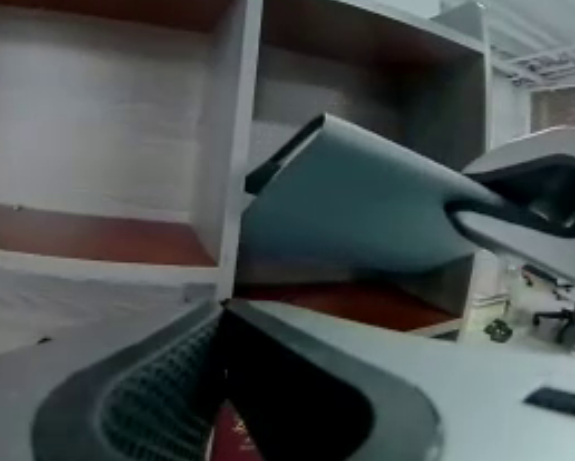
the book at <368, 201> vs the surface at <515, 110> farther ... the surface at <515, 110>
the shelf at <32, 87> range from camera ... 241mm
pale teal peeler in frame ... false
